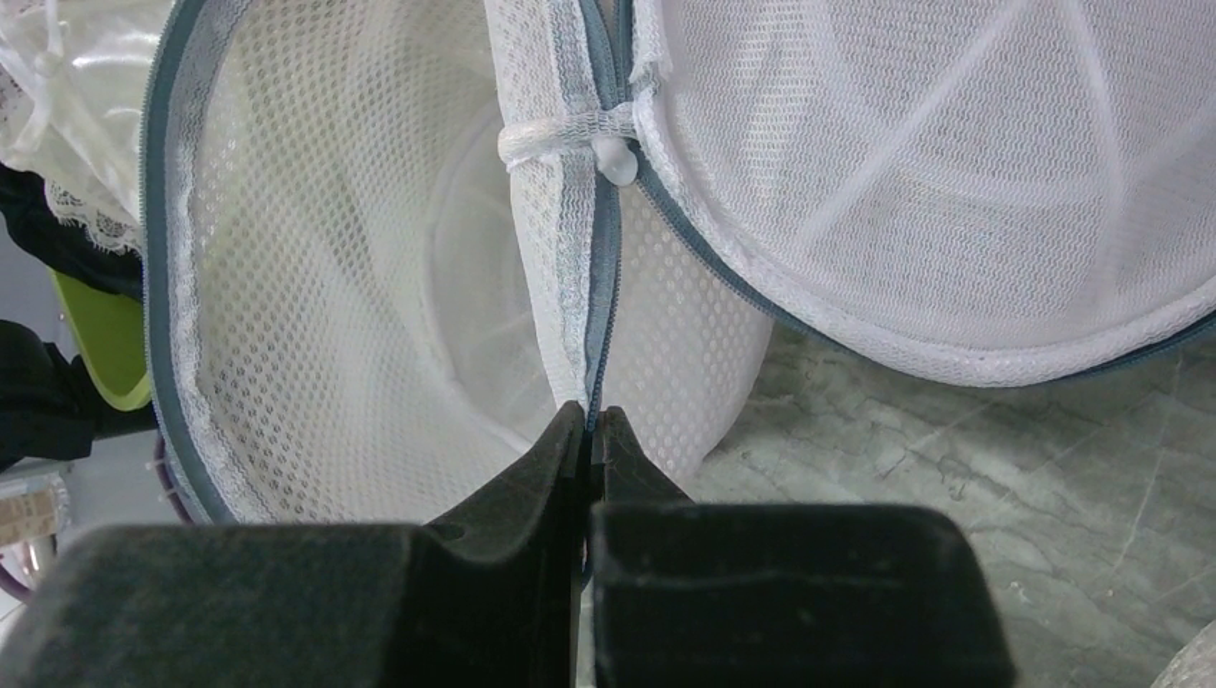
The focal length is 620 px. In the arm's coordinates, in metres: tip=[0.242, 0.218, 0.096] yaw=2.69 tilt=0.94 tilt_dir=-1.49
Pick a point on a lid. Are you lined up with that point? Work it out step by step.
Lid: pixel (932, 172)
Spot straight below the gripper: (668, 397)
Error right in the image ≈ 0.068 m
Error up in the image ≈ 0.055 m
Image right, in the arm's axes = (cos(yaw), sin(yaw)) = (cos(2.69), sin(2.69)) = (-0.900, 0.436)
Image up, in the arm's axes = (-sin(yaw), cos(yaw)) = (-0.436, -0.900)
Move = error right × image right + error up × image up = 0.068 × (-0.900, 0.436) + 0.055 × (-0.436, -0.900) = (-0.085, -0.020) m
New position = tip + move = (0.242, 0.218) + (-0.085, -0.020) = (0.157, 0.198) m
Length of the move = √((-0.085)² + (-0.020)²) = 0.087 m
Lined up (within 0.02 m)? 0.087 ≥ 0.02, so no
